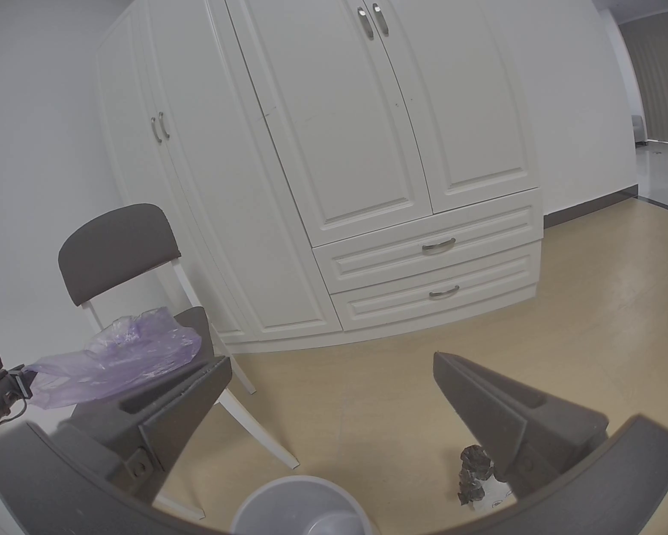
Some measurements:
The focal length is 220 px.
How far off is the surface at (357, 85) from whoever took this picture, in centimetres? 49.2 centimetres
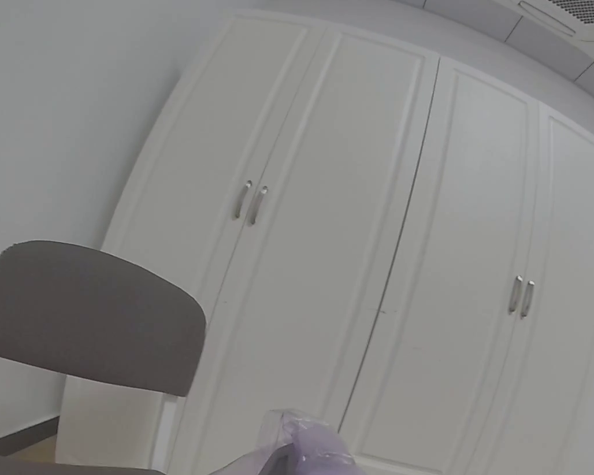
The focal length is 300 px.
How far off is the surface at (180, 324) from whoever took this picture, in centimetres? 50.9 centimetres
